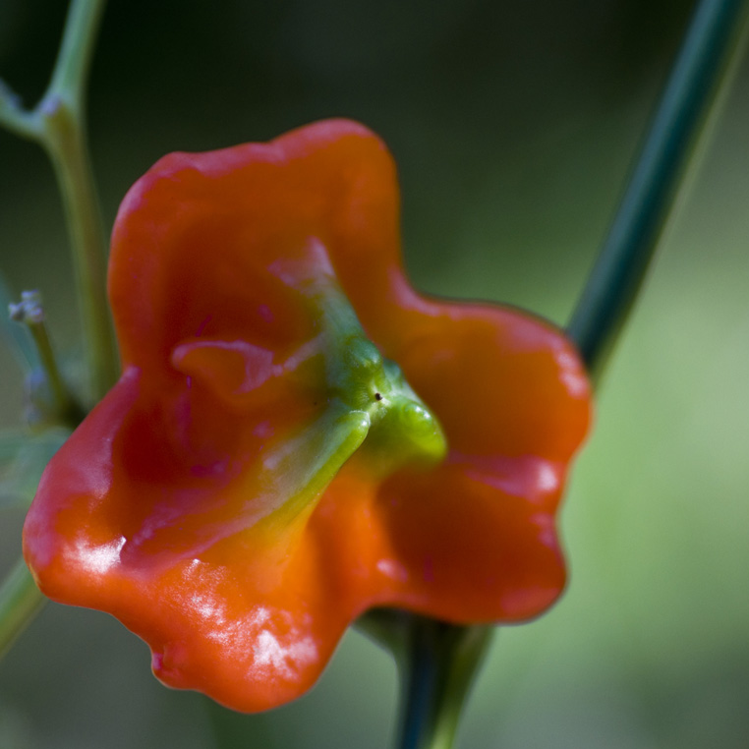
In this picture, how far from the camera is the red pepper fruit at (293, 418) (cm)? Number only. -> 12.6
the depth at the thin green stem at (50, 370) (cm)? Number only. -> 13.6
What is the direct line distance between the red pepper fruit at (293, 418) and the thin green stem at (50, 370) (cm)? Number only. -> 2.5
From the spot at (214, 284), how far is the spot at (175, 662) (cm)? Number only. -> 3.2
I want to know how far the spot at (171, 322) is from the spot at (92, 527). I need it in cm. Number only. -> 1.9
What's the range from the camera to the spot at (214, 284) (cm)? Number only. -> 12.8
